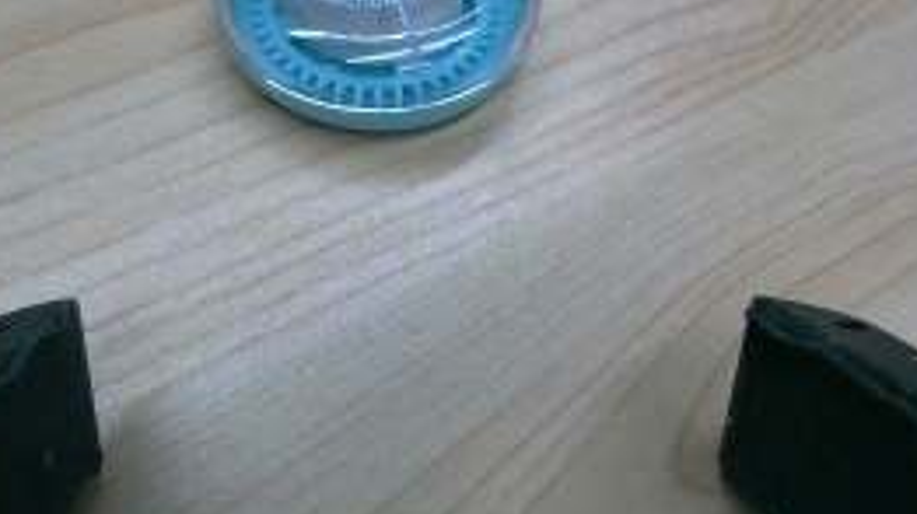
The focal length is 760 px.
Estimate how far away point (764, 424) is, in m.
0.09
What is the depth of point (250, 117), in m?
0.12
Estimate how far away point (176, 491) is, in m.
0.10
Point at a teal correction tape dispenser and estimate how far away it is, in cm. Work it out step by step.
Location: (379, 26)
Endpoints: (229, 36), (526, 36)
Apparent size = 526 − 229 = 297 px
Actual size ≈ 4.8 cm
Distance = focal length × actual size ÷ apparent size = 760 × 4.8 ÷ 297 = 12.3 cm
